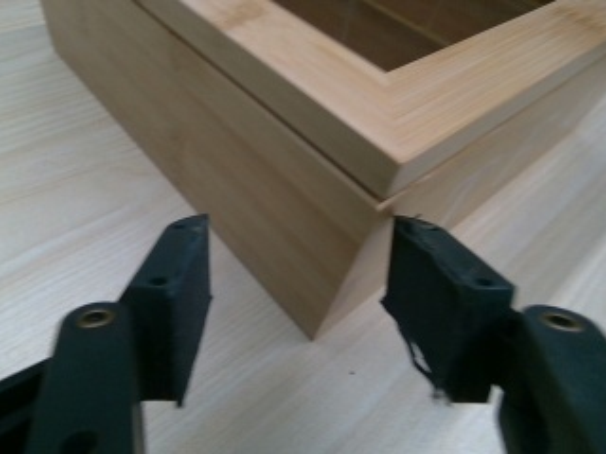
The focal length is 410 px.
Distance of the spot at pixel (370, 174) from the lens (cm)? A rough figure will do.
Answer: 10 centimeters
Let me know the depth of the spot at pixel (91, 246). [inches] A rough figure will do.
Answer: 6 inches
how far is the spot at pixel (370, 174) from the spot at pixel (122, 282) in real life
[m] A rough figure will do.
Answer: 0.11 meters
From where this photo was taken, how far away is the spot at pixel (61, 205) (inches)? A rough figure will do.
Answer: 7 inches
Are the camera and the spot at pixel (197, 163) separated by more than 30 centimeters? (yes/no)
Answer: No
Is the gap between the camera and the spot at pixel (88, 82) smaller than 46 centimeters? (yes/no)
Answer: Yes
